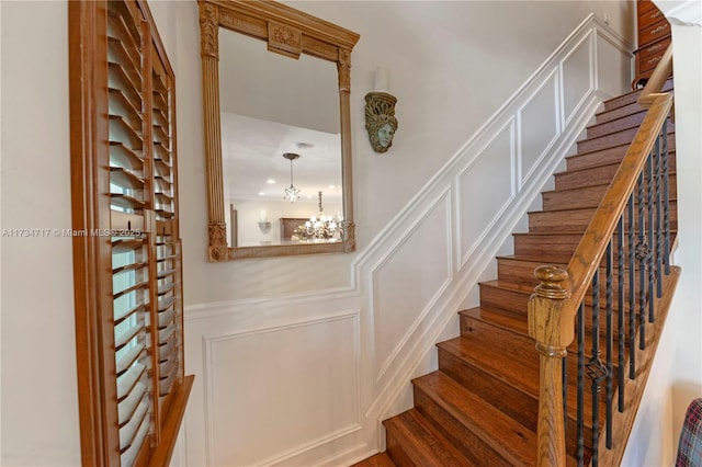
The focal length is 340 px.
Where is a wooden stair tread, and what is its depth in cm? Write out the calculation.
Pixel: (518, 368)
Opposite edges: (441, 342), (603, 399)
Apparent size = √((603 - 441)² + (399 - 342)²) = 172 px
Physical size ≈ 90.0 cm
Depth = focal length · physical size / apparent size = 340 · 90.0 / 172 = 177.9 cm
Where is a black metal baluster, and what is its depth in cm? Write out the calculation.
Pixel: (610, 343)
Opposite edges: (610, 240), (610, 448)
Apparent size = 448 - 240 = 208 px
Physical size ≈ 72.7 cm
Depth = focal length · physical size / apparent size = 340 · 72.7 / 208 = 118.8 cm
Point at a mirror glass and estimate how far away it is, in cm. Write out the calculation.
Pixel: (273, 133)
Opposite edges: (262, 41), (289, 242)
Apparent size = √((289 - 262)² + (242 - 41)²) = 203 px
Physical size ≈ 98.3 cm
Depth = focal length · physical size / apparent size = 340 · 98.3 / 203 = 164.6 cm
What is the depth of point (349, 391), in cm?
184.2
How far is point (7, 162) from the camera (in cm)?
65.3
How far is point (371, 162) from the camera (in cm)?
192.4
